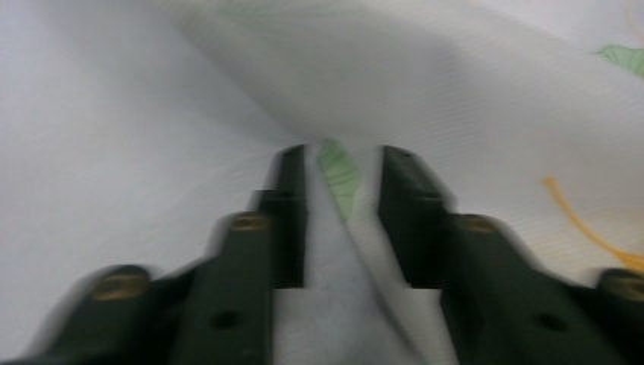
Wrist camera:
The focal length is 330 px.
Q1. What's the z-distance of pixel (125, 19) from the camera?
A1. The depth is 5.0 in.

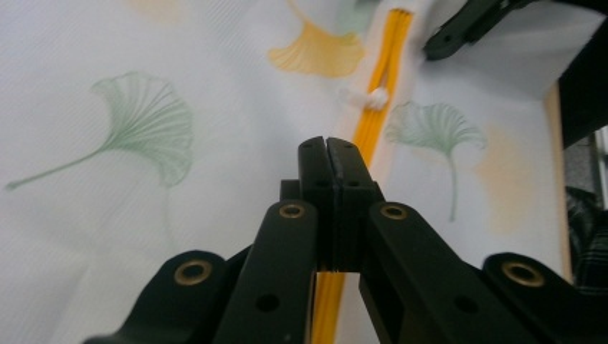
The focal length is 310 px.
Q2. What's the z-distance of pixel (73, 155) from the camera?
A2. The depth is 4.6 in.

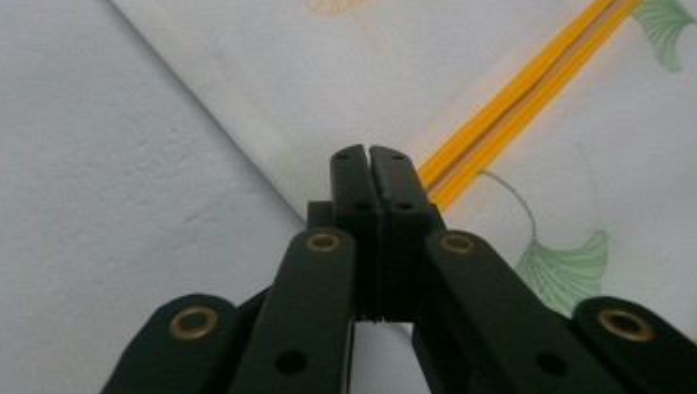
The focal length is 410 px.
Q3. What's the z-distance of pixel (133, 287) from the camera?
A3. The depth is 4.2 in.

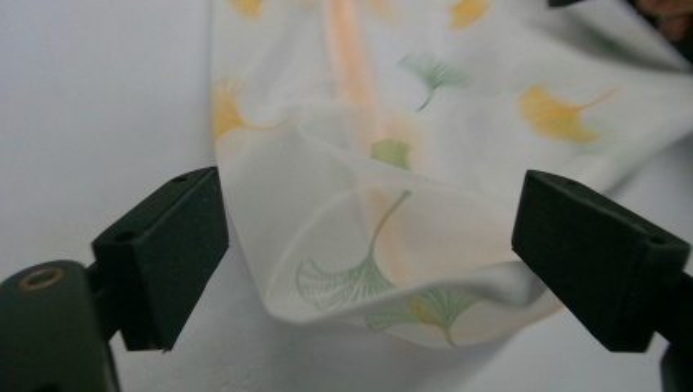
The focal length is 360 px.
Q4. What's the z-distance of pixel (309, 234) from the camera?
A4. The depth is 7.2 in.

